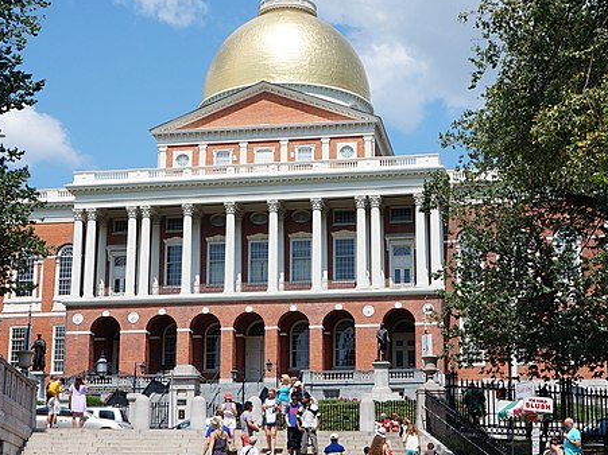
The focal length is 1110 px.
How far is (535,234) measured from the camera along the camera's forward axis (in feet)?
102

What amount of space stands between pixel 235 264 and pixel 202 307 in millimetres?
3328

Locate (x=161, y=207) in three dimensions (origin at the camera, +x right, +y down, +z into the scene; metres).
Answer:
(-8.94, -1.22, 69.43)

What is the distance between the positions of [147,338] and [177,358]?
243cm

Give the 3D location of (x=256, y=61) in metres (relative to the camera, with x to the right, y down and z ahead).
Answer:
(-3.16, -11.14, 74.14)

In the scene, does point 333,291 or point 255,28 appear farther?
point 255,28

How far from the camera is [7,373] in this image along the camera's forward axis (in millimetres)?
24822

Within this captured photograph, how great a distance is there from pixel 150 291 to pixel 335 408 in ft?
109

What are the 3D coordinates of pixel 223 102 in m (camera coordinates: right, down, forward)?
(-5.26, -8.11, 72.12)

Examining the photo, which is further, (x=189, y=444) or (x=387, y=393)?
(x=387, y=393)

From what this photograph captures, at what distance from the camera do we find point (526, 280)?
30.2 meters

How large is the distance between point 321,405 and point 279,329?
1133 inches

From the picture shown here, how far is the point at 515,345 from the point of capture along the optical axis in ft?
98.8

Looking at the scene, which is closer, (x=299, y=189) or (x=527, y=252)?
(x=527, y=252)

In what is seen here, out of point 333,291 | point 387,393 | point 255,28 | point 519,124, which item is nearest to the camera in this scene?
point 519,124

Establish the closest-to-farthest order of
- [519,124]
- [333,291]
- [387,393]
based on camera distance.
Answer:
[519,124] < [387,393] < [333,291]

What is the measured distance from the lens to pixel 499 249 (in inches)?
1239

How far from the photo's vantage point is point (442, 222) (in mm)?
64581

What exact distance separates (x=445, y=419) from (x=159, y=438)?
7467mm

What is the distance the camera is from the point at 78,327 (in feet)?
221

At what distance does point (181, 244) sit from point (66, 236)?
8.62m

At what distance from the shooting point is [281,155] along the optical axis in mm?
70642

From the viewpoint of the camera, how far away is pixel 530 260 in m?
30.6
